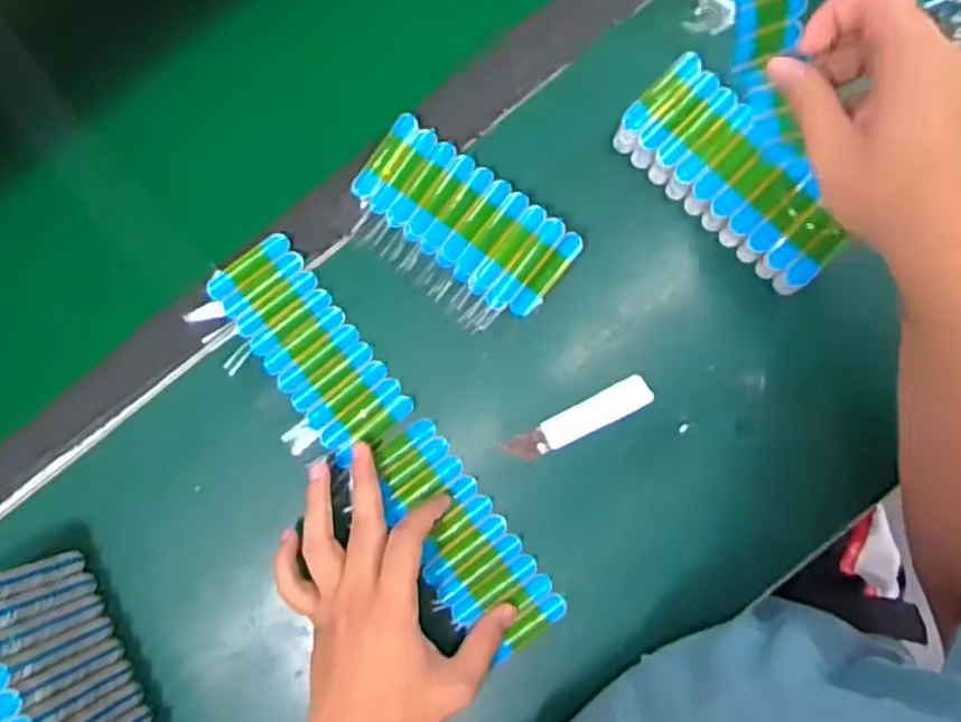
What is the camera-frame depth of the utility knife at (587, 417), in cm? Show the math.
Opposite edges: (511, 455), (649, 386)
Actual size parallel to the image plane ~ 10.0 cm
Size in pixels = sqrt((649 - 511)**2 + (455 - 386)**2) = 154 px
Focal length ~ 770 px
Distance from the camera = focal length * actual size / size in pixels = 770 * 10.0 / 154 = 50.0 cm
